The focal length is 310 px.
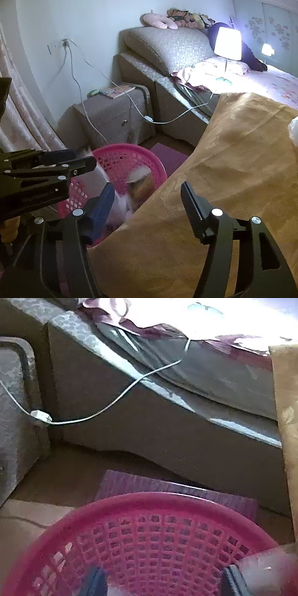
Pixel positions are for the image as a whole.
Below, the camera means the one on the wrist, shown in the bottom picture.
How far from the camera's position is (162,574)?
0.26 m

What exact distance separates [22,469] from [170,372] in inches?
20.53

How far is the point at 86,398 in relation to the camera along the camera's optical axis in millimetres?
882

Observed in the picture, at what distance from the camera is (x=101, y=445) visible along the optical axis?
1.00 m

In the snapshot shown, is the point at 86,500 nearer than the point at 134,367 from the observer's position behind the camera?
No

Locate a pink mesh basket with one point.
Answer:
(151, 506)

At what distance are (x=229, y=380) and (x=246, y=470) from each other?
0.24m

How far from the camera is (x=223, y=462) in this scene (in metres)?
0.84

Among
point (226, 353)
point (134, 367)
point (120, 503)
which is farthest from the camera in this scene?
point (134, 367)

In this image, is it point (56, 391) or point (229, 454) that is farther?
point (56, 391)

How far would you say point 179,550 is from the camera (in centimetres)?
24.7

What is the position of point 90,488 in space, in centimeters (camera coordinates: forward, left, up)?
(94.9, 18.1, -12.4)

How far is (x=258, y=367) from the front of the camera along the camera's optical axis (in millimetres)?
724

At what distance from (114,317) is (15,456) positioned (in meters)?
0.48

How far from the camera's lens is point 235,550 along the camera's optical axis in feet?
0.73

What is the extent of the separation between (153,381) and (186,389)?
0.09m

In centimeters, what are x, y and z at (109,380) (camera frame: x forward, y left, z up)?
(82.0, 10.4, 17.8)

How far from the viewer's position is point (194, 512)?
235 millimetres
